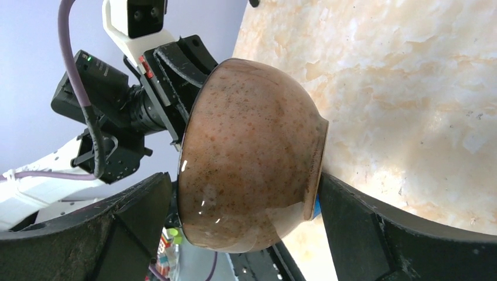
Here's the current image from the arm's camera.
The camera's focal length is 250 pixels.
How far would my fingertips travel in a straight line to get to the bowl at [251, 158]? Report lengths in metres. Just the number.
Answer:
0.033
